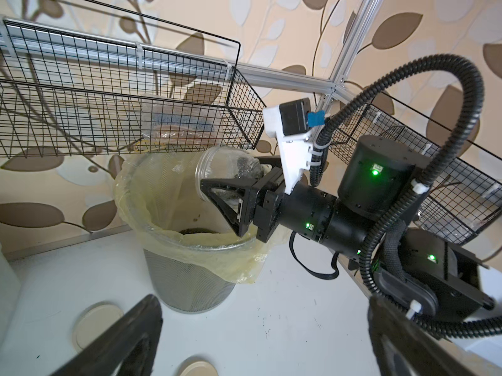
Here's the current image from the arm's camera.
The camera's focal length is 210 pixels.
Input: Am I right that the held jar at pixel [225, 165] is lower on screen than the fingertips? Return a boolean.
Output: false
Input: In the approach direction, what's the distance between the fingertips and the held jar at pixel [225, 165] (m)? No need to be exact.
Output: 0.20 meters
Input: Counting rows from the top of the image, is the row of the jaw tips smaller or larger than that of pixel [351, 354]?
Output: smaller
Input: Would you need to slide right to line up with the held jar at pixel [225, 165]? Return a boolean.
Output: false
